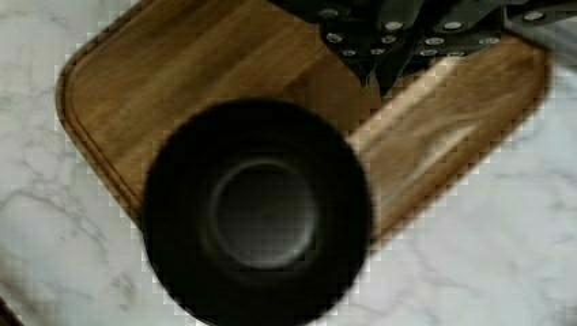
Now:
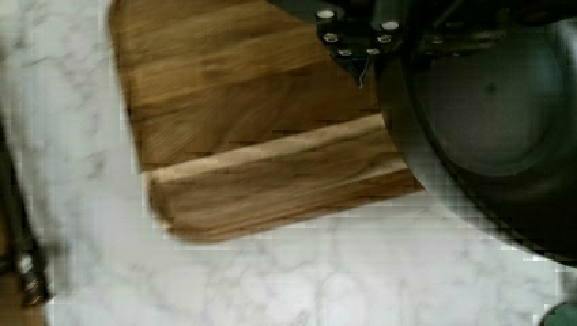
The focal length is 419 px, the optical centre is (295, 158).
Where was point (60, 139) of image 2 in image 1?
[66, 277]
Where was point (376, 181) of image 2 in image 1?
[434, 169]
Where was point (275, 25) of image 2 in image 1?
[247, 47]
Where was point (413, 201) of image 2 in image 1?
[481, 173]
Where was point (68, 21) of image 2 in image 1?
[14, 142]
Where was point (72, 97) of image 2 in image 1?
[58, 224]
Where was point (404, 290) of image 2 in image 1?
[516, 272]
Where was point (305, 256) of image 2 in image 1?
[395, 284]
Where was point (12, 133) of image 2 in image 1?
[11, 295]
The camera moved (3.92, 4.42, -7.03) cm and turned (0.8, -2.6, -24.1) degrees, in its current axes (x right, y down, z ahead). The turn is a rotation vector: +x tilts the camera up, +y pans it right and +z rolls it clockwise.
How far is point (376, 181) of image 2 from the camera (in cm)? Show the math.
In image 1: (434, 169)
Lens distortion: small
Corrected for the turn = (434, 169) rotated by (-0.8, 2.6, 24.1) degrees = (437, 236)
Shift in x = 437 - 376 = 61 px
Pixels from centre = 437 - 295 = 142 px
Depth = (focal length · move right - pixels from centre · move ahead) / shift = (419 · 3.92 - 142 · (-7.03)) / 61 = (1642.48 - (-998.26)) / 61 = 2640.74 / 61 = 43.3 cm
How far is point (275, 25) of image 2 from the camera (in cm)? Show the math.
In image 1: (247, 47)
Lens distortion: small
Corrected for the turn = (247, 47) rotated by (-0.8, 2.6, 24.1) degrees = (314, 47)
Shift in x = 314 - 275 = 39 px
Pixels from centre = 314 - 295 = 19 px
Depth = (focal length · move right - pixels from centre · move ahead) / shift = (419 · 3.92 - 19 · (-7.03)) / 39 = (1642.48 - (-133.57)) / 39 = 1776.05 / 39 = 45.5 cm
